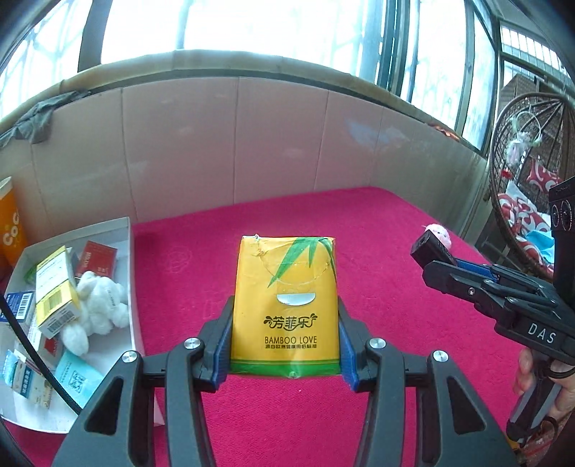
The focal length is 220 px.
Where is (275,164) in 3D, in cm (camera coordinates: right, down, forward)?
(-1.9, -16.0, 42.9)

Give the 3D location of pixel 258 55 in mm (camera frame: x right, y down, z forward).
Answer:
(-50, -360, 308)

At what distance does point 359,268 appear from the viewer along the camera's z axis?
31.9cm

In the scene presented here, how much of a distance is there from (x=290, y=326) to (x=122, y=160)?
368 mm

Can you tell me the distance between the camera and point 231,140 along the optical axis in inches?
14.03

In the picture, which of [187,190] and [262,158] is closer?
[187,190]

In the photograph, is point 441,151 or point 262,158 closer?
point 262,158

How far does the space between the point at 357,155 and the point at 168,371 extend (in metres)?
0.58

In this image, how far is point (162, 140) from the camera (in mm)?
294

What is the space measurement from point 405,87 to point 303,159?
686 mm

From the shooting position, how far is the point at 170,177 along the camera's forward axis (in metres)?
0.34

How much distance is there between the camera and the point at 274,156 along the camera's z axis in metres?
0.42

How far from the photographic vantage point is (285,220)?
0.40 metres

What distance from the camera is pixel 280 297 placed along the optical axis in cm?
9.9

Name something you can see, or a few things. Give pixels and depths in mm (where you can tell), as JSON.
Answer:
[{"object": "charger", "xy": [429, 246], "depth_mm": 132}, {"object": "white plush", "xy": [97, 309]}, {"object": "white box", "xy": [122, 230], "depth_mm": 290}, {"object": "yellow tissue pack", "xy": [286, 287], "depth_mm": 101}]

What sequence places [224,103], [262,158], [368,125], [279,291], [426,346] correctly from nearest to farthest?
[279,291] → [426,346] → [224,103] → [262,158] → [368,125]

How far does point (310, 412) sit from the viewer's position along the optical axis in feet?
0.51

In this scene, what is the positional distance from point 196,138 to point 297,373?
1.209 feet
